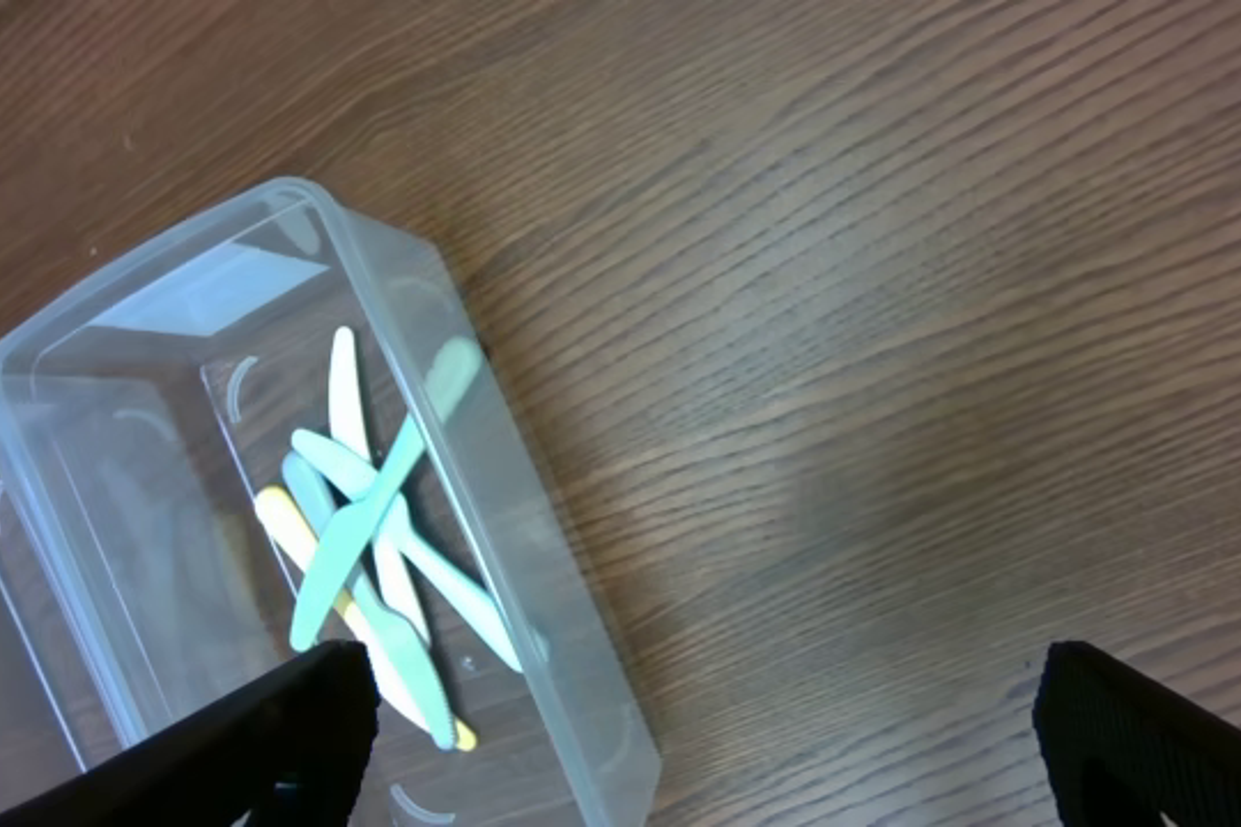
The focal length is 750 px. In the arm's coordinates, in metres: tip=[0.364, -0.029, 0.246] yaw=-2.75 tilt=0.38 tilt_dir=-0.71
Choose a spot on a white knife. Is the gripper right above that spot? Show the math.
White knife: pixel (345, 403)
Going straight down, the gripper lands at: (796, 439)
Gap right in the picture ≈ -0.228 m
Gap up in the picture ≈ 0.013 m
Picture right, in the arm's axes = (cos(yaw), sin(yaw)) = (cos(-2.75), sin(-2.75)) = (-0.924, -0.382)
Picture up, in the arm's axes = (-sin(yaw), cos(yaw)) = (0.382, -0.924)
Move = gap right * picture right + gap up * picture up = -0.228 * (-0.924, -0.382) + 0.013 * (0.382, -0.924) = (0.216, 0.075) m
New position = tip + move = (0.364, -0.029) + (0.216, 0.075) = (0.580, 0.046) m
Distance to move = sqrt(0.216^2 + 0.075^2) = 0.229 m
Lined up (within 0.02 m)? 0.229 >= 0.02, so no
